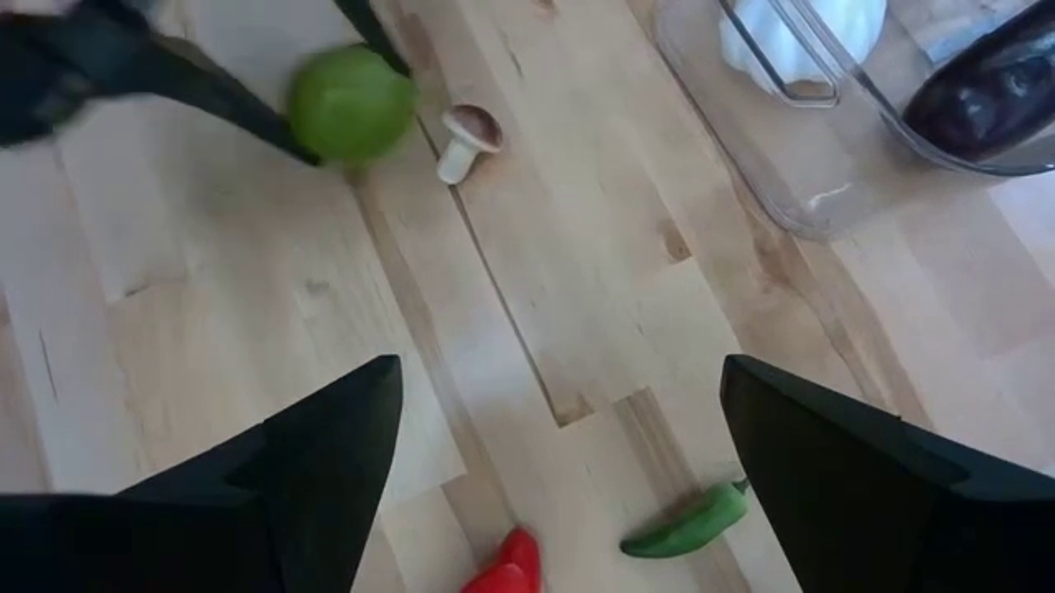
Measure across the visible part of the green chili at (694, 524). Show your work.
Real size ≈ 4.9 cm
Opposite edges: (640, 558), (744, 494)
Apparent size = √((744 - 640)² + (558 - 494)²) = 122 px
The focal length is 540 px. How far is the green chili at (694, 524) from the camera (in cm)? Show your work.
Depth = focal length · real size / apparent size = 540 · 4.9 / 122 = 21.7 cm
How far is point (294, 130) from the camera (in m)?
0.223
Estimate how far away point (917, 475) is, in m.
0.064
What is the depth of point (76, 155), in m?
0.272
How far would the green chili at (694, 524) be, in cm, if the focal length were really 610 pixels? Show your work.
Depth = focal length · real size / apparent size = 610 · 4.9 / 122 = 24.5 cm
